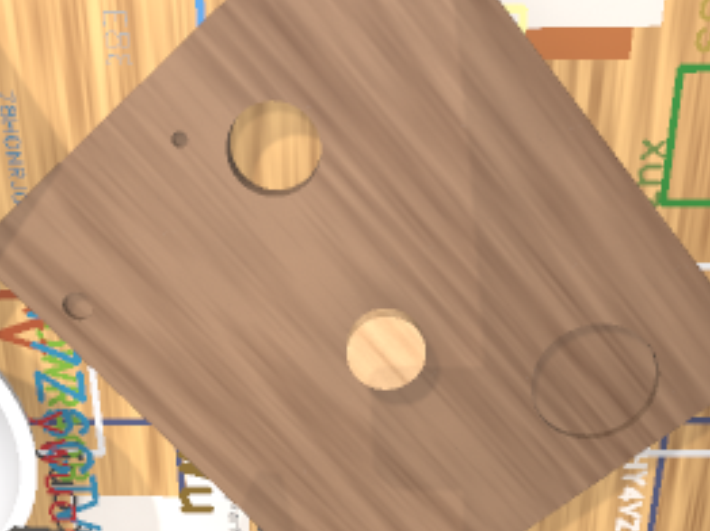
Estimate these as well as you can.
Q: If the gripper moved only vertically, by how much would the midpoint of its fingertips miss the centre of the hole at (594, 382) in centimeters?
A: 9.1
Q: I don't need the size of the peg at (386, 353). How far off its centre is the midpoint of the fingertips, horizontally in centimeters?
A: 3.4
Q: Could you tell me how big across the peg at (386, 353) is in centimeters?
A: 2.4
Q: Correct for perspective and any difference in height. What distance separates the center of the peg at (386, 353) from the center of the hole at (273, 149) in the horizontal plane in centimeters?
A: 6.8
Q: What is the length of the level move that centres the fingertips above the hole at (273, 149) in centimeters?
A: 3.5
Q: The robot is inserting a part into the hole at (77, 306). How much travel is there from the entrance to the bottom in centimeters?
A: 0.3
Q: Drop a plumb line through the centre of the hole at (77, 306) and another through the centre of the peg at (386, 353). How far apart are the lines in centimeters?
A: 9.5
